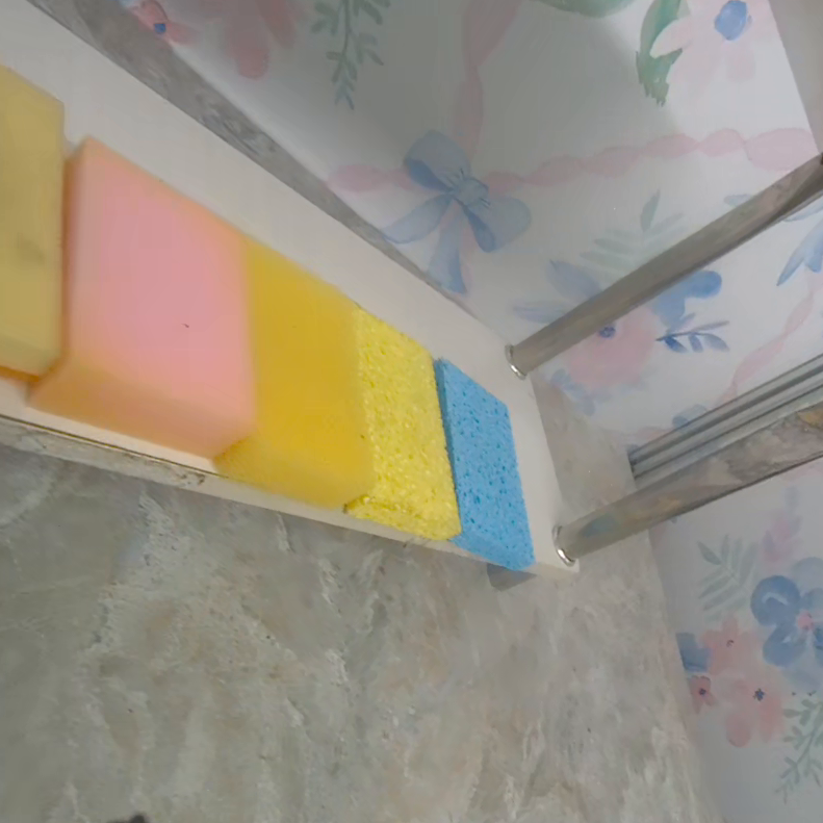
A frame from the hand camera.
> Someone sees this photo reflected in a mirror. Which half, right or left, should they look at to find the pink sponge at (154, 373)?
right
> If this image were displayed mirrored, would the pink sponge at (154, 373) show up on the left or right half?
right
